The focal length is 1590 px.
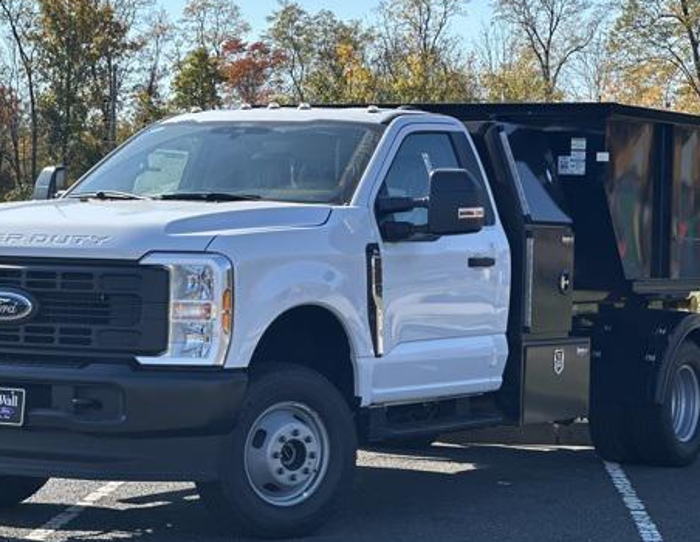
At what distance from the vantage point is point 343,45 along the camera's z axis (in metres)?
66.8

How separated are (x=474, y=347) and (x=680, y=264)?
3063 millimetres

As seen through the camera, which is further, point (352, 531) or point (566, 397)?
point (566, 397)

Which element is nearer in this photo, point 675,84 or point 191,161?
point 191,161

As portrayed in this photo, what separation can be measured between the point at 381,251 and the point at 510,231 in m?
1.47

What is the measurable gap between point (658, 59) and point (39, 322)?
5788 cm

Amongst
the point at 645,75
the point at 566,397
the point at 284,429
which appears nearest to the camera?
the point at 284,429

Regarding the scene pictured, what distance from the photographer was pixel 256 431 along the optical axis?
7.82m

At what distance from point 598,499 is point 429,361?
1486 mm

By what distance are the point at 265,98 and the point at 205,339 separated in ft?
214

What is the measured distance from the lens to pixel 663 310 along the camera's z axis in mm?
11294

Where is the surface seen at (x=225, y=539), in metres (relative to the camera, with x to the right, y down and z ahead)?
(-0.62, 1.34, 7.92)

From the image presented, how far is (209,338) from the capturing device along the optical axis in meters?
7.48

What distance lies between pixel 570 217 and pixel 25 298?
14.1 ft

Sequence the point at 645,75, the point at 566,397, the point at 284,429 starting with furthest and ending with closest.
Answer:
the point at 645,75 > the point at 566,397 > the point at 284,429

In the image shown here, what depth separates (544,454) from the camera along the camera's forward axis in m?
11.6

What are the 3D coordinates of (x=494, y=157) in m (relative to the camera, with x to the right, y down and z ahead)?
(0.90, -0.71, 9.90)

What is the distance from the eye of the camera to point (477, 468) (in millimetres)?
10914

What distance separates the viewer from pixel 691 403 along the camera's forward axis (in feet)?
37.2

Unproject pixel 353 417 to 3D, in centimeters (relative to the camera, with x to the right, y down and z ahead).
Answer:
(2, 79, 858)

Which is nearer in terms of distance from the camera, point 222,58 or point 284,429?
point 284,429

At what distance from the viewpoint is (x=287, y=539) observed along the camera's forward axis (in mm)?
7893

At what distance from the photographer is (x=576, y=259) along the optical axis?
10.8 metres
